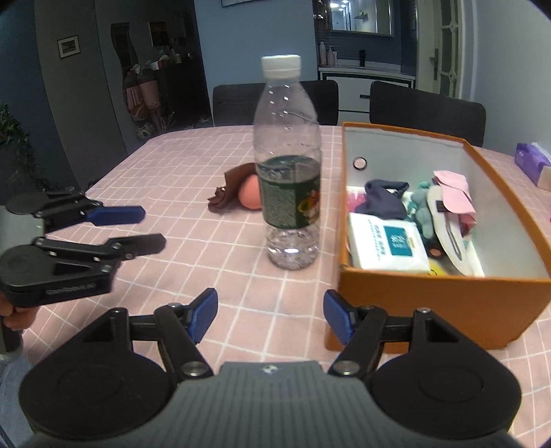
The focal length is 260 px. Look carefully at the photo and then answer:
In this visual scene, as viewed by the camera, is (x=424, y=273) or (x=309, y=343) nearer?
(x=309, y=343)

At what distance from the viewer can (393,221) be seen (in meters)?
0.286

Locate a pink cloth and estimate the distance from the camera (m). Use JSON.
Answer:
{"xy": [453, 193], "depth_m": 0.275}

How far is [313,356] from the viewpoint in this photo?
0.712 feet

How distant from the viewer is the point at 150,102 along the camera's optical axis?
250.3cm

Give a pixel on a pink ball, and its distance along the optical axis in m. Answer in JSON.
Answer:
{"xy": [249, 196], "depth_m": 0.377}

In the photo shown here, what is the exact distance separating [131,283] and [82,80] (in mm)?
2641

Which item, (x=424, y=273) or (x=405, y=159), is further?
(x=405, y=159)

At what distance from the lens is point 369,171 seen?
402 mm

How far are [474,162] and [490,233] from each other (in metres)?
0.114

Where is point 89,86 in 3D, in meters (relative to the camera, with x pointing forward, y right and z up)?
(1.774, -1.825, 1.459)

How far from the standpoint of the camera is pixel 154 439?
0.031 m

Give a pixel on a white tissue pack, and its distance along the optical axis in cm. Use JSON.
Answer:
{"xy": [385, 245], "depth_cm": 26.0}

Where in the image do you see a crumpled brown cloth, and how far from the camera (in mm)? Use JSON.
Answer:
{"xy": [229, 193], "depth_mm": 381}

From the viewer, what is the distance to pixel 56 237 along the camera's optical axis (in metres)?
0.402

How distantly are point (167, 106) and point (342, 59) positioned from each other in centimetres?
208.5

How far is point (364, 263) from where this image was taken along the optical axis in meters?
0.246

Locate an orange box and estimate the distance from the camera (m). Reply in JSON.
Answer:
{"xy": [430, 296], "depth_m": 0.145}

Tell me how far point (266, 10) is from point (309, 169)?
1985 mm

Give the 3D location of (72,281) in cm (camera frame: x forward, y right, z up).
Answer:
(11.9, -12.1, -2.9)

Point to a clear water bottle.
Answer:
[287, 193]

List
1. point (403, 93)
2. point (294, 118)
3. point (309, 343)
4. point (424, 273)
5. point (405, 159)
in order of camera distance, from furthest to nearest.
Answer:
point (403, 93) → point (405, 159) → point (424, 273) → point (309, 343) → point (294, 118)

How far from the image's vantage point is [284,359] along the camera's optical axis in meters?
0.219
